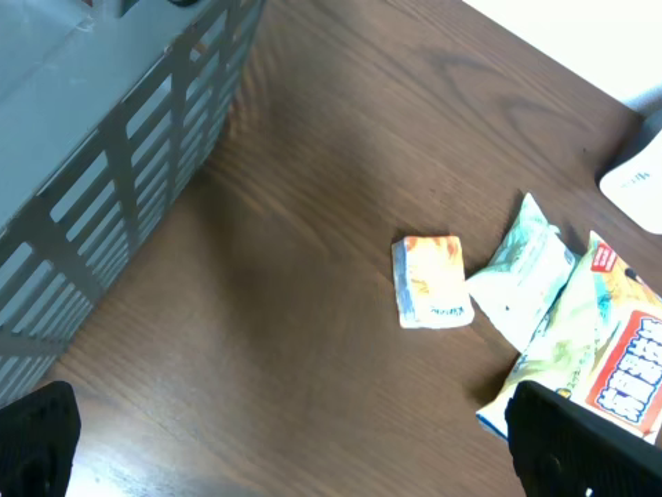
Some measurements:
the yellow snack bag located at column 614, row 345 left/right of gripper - Right.
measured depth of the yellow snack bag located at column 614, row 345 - 35 centimetres.
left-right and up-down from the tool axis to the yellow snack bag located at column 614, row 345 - Right 26 centimetres, then down 15 centimetres.
